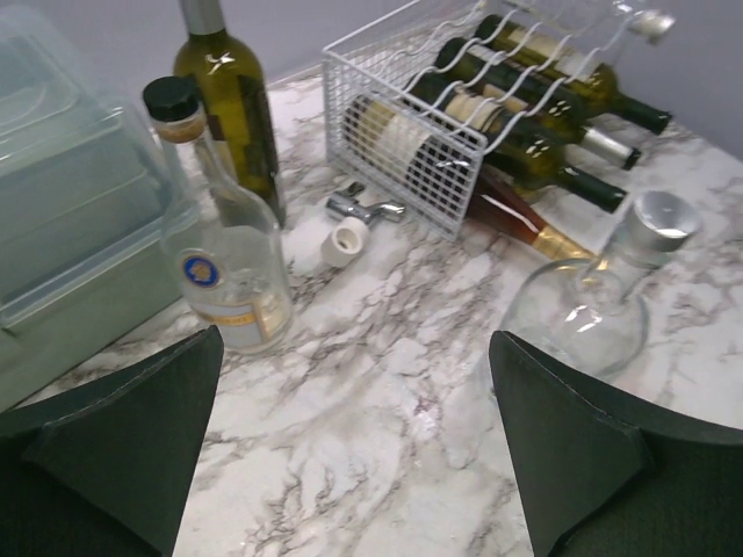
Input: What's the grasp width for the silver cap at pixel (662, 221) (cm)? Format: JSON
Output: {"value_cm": 3.2}
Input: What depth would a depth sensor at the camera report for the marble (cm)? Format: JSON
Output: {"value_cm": 39.7}
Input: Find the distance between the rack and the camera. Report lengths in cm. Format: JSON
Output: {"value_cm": 72.2}
